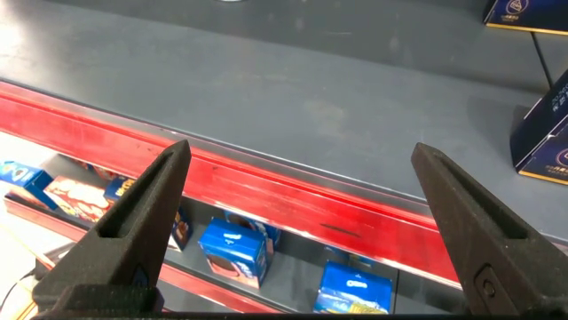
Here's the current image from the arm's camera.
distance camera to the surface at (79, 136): 9.3 inches
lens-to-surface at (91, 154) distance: 9.2 inches
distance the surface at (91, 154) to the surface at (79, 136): 0.8 inches
